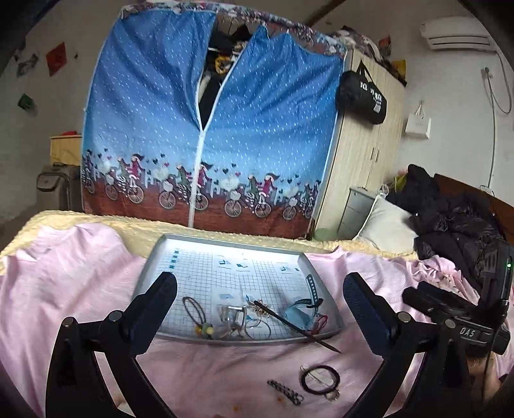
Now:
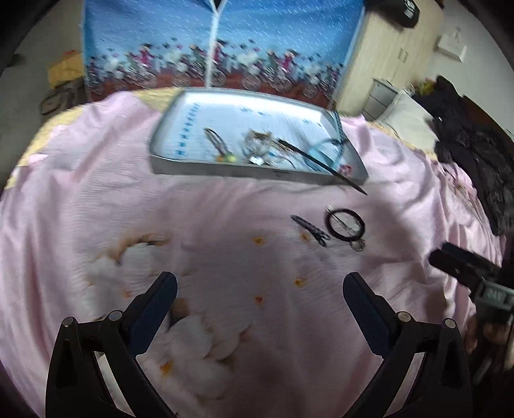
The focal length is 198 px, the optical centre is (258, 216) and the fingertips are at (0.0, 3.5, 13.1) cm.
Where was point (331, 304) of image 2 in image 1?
out of view
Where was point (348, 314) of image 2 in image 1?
out of view
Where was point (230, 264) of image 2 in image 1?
out of view
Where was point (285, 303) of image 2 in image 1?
out of view
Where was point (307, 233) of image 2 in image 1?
[282, 396]
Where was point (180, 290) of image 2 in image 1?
out of view
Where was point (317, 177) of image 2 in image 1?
[292, 341]
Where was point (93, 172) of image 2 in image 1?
[79, 317]
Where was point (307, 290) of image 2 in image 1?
out of view
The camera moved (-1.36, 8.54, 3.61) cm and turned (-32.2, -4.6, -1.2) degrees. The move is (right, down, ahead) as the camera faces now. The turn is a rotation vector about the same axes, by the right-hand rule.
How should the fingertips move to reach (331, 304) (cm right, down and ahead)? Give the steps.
Match in image 1: out of view, so can't triangulate
Estimated depth ≈ 15.6 cm
Right of the camera ≈ 6.6 cm
Down from the camera ≈ 7.9 cm
From the fingertips = (right, down, depth) - fingertips = (6.6, 7.9, 15.6) - (0.0, 3.5, 13.1) = (6.6, 4.4, 2.5) cm
Between the fingers? no
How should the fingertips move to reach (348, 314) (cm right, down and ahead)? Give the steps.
Match in image 1: out of view, so can't triangulate
Estimated depth ≈ 15.1 cm
Right of the camera ≈ 8.2 cm
Down from the camera ≈ 8.9 cm
From the fingertips = (right, down, depth) - fingertips = (8.2, 8.9, 15.1) - (0.0, 3.5, 13.1) = (8.2, 5.4, 2.0) cm
Between the fingers? no
